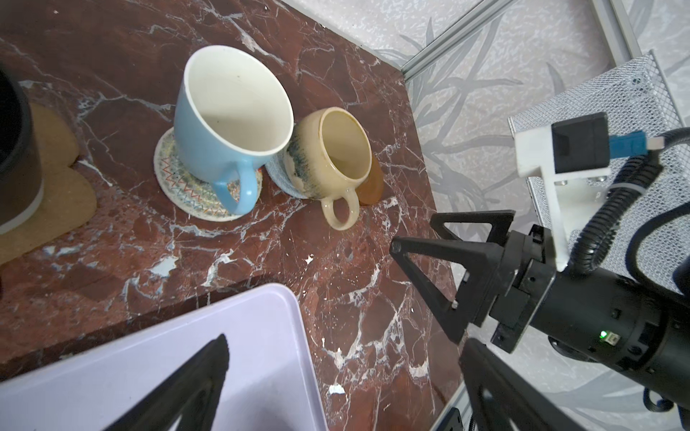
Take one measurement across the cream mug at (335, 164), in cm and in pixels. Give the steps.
True size ≈ 10.9 cm
Edge pixels: (304, 194), (366, 136)
Size in pixels = √((366 − 304)² + (194 − 136)²) = 85 px
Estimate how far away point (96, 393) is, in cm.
17.6
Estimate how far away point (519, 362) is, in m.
0.578
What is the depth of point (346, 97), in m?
0.461
